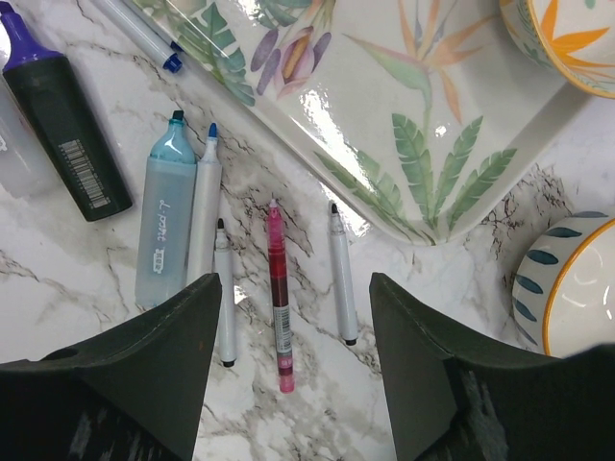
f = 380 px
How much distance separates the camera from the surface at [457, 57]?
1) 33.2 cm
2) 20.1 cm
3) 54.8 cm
2

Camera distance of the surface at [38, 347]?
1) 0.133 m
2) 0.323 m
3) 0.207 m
3

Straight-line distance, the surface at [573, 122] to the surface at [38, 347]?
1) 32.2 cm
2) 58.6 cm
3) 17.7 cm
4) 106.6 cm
1

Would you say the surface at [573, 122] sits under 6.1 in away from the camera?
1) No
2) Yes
1

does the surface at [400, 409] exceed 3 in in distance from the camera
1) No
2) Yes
2

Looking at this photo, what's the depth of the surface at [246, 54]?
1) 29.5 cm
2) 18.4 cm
2

